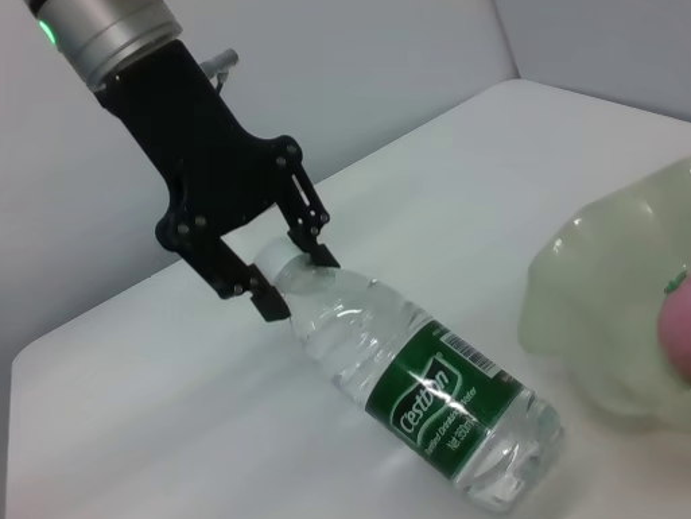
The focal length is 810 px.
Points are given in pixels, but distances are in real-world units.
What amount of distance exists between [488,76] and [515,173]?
0.220 meters

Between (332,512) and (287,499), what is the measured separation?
0.035m

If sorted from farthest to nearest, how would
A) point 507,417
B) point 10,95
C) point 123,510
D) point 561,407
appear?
point 10,95 → point 123,510 → point 561,407 → point 507,417

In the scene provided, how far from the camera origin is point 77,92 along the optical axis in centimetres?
76.2

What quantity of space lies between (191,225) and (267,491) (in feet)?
0.580

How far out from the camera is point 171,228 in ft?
1.354

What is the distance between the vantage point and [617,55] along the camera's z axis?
2.323 feet

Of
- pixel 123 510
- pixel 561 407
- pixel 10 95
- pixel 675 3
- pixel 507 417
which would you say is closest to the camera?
pixel 507 417

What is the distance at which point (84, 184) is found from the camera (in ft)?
2.610

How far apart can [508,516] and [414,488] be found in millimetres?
59

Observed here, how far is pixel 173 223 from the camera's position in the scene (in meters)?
0.412

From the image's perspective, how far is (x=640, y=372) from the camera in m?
0.441

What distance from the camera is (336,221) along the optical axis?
2.511ft

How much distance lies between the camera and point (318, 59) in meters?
0.831

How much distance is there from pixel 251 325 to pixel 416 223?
0.546 ft

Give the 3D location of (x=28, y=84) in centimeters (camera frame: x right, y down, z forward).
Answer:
(-28.9, -16.0, 74.7)

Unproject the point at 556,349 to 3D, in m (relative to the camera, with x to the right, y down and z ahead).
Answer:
(0.108, 0.046, 0.421)

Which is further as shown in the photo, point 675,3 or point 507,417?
point 675,3

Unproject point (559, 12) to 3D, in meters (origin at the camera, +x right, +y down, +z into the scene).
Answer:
(0.195, -0.225, 0.752)

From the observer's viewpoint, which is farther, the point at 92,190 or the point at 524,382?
the point at 92,190

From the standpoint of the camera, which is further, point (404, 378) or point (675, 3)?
point (675, 3)

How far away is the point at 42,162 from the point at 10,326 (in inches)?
6.73

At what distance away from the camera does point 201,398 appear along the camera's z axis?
1.979ft
